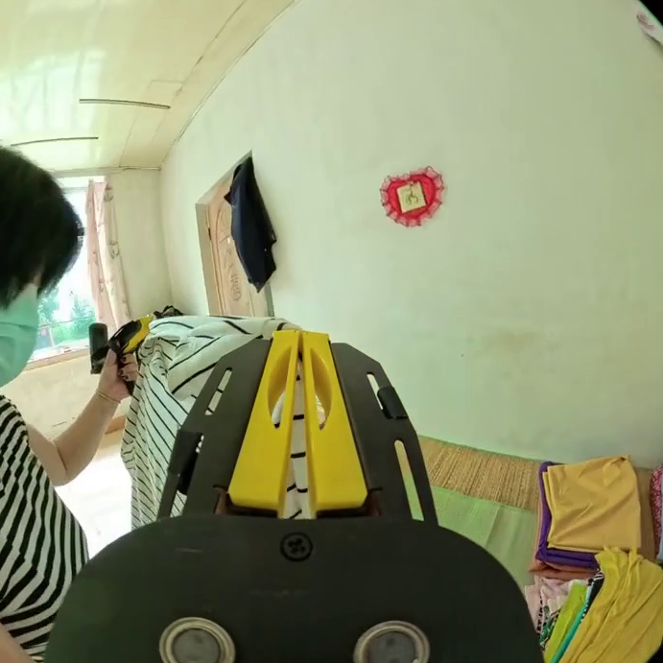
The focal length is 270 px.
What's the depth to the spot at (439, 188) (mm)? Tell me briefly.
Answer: It's 864 millimetres away.
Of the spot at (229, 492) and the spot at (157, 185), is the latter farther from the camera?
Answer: Yes
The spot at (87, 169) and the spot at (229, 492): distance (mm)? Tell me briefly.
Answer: Straight line: 3948 millimetres.
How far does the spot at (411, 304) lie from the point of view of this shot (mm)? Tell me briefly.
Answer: Depth: 1048 millimetres.
